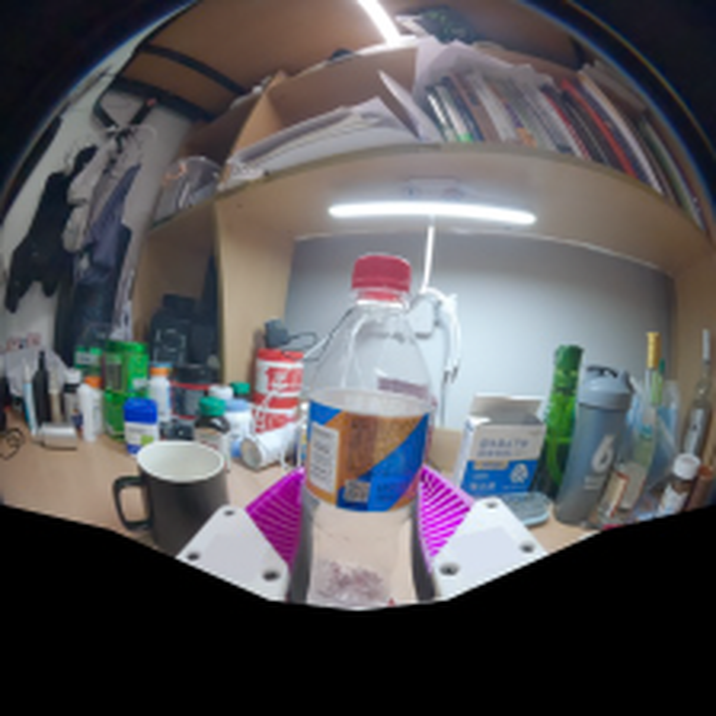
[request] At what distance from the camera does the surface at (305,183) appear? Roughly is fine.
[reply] 38 centimetres
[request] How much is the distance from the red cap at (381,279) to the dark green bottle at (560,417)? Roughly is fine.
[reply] 41 centimetres
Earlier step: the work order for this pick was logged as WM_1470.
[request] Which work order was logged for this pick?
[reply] The work order logged for this pick was WM_1470.
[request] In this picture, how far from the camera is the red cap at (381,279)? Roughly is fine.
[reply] 11 centimetres
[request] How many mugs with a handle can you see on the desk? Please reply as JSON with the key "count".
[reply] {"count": 1}
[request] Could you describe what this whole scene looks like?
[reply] A gripper with purple fingers holds a clear plastic bottle over a cluttered desk. Around it are a dark mug, a box and many bottles and containers, with a lit lamp and a shelf of books and papers above. Dark clothes hang on the wall to the left.
